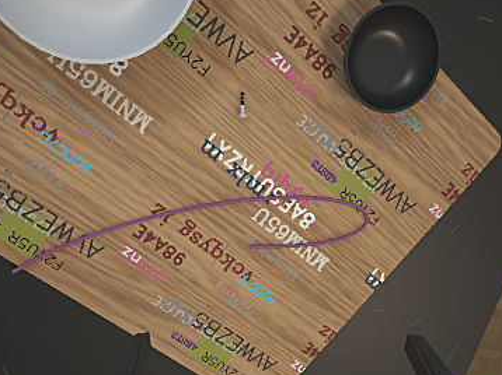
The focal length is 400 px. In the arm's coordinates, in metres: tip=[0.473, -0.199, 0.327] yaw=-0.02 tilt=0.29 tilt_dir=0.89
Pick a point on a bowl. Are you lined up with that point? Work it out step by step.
Bowl: pixel (393, 56)
Where the gripper would land: (199, 186)
Error right in the image ≈ 0.182 m
Error up in the image ≈ 0.115 m
Image right, in the arm's axes = (cos(yaw), sin(yaw)) = (cos(-0.02), sin(-0.02)) = (1.000, -0.020)
Image up, in the arm's axes = (-sin(yaw), cos(yaw)) = (0.020, 1.000)
Move = error right × image right + error up × image up = 0.182 × (1.000, -0.020) + 0.115 × (0.020, 1.000) = (0.184, 0.111) m
Target = tip + move = (0.473, -0.199) + (0.184, 0.111) = (0.657, -0.088) m
Distance to move = √(0.184² + 0.111²) = 0.215 m
Lined up (within 0.02 m)? 0.215 ≥ 0.02, so no
